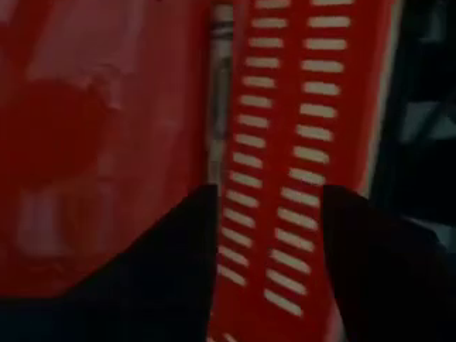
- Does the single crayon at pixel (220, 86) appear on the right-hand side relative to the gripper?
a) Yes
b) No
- b
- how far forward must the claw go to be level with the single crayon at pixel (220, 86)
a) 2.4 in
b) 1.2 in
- a
